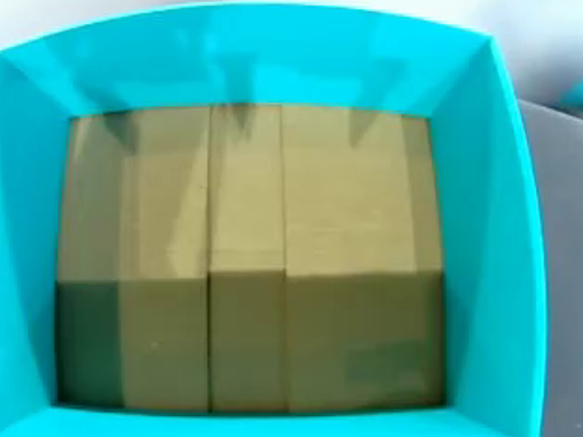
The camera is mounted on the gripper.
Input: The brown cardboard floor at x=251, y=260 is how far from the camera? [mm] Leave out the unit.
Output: 332
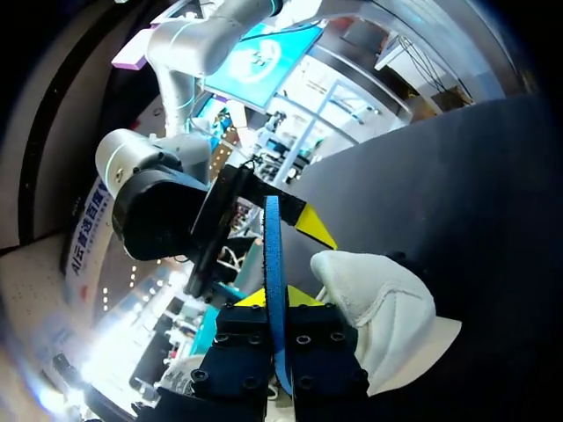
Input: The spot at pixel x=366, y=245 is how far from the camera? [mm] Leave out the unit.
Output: 243
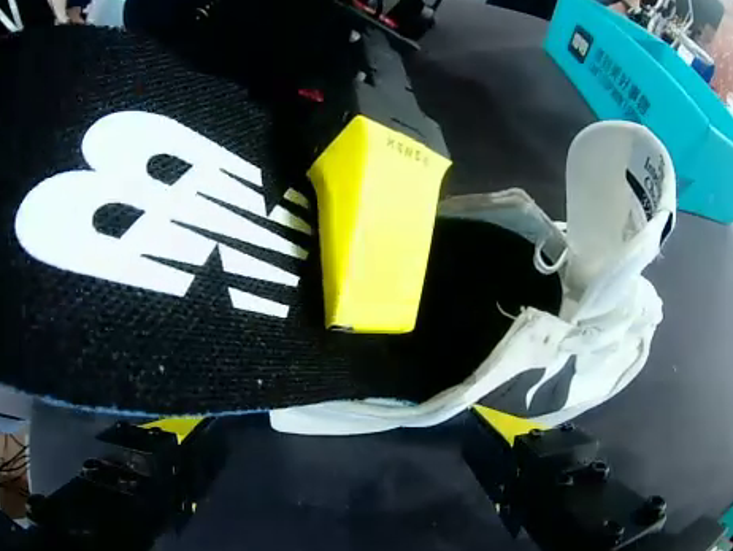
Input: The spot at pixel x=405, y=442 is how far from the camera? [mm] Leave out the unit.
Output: 187
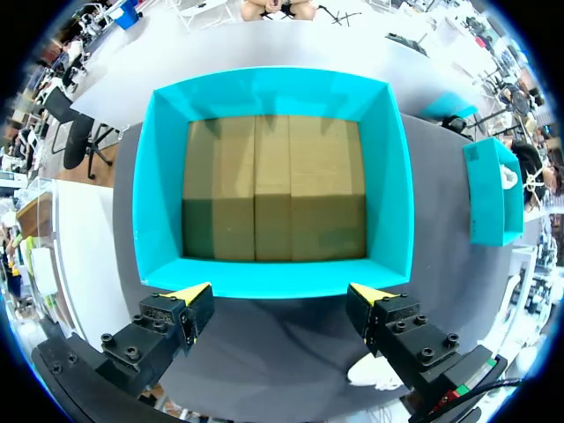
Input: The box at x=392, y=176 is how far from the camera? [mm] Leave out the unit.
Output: 237
